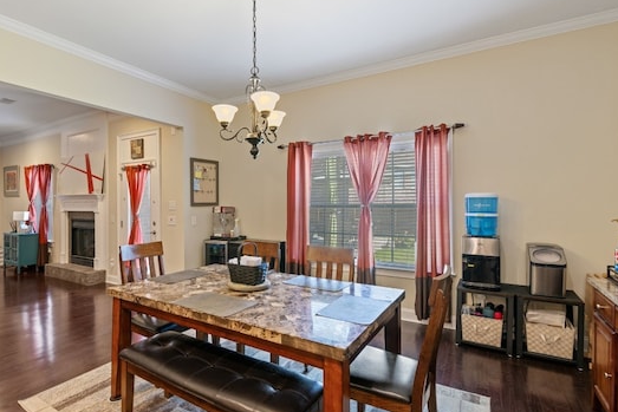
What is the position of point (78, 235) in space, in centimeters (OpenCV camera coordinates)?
(-445, 57, 589)

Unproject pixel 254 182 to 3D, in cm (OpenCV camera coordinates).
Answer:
(-80, -34, 460)

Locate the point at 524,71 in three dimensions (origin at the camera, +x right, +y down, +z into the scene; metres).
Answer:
(1.98, -1.25, 3.21)

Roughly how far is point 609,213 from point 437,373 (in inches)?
78.4

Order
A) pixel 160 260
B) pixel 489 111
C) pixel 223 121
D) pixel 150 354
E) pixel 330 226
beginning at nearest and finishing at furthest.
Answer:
1. pixel 150 354
2. pixel 223 121
3. pixel 160 260
4. pixel 489 111
5. pixel 330 226

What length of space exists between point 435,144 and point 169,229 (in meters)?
3.60

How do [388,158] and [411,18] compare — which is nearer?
[411,18]

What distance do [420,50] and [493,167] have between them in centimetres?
139

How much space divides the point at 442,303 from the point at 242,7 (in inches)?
100

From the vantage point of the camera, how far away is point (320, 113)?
414cm

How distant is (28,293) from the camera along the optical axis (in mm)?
4566

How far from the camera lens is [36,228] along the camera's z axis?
645cm

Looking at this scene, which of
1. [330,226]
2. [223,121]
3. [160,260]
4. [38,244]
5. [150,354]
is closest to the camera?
[150,354]

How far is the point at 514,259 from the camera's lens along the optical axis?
3.24 m

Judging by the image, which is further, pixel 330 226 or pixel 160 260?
pixel 330 226

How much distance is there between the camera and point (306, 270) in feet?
12.5

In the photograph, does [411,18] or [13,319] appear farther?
[13,319]

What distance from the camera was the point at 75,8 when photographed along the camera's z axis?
2460mm

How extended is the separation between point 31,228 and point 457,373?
8144 mm

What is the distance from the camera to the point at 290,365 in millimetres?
2708

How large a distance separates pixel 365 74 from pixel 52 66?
323 cm

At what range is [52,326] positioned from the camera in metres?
3.32

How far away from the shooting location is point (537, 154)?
3.18m
